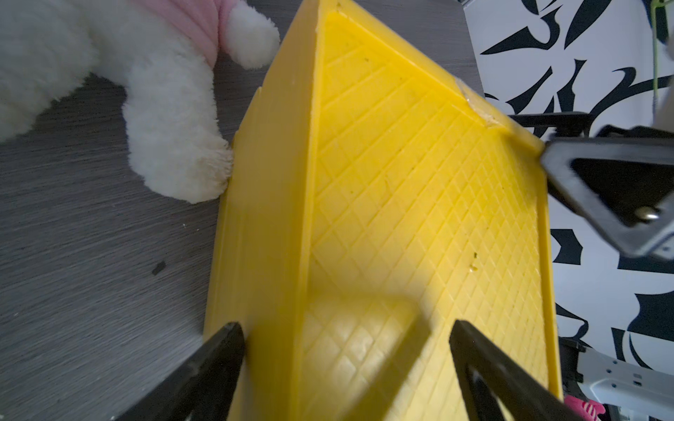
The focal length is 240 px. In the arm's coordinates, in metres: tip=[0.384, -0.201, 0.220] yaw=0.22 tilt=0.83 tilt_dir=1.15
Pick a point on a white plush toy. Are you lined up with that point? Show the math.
White plush toy: pixel (151, 44)
Spot straight below the gripper: (343, 335)
Offset right in the image ≈ -0.091 m
Offset up in the image ≈ 0.170 m
Image right, in the arm's axes = (cos(yaw), sin(yaw)) = (cos(0.22), sin(0.22)) = (0.976, 0.218)
Image up, in the arm's axes = (-sin(yaw), cos(yaw)) = (-0.218, 0.976)
Move = offset right × image right + offset up × image up = -0.091 × (0.976, 0.218) + 0.170 × (-0.218, 0.976) = (-0.126, 0.146) m
Goal = tip + move = (0.384, -0.201) + (-0.126, 0.146) = (0.258, -0.055) m
Length of the move = √((-0.126)² + 0.146²) = 0.193 m
Lined up (within 0.02 m)? 0.193 ≥ 0.02, so no
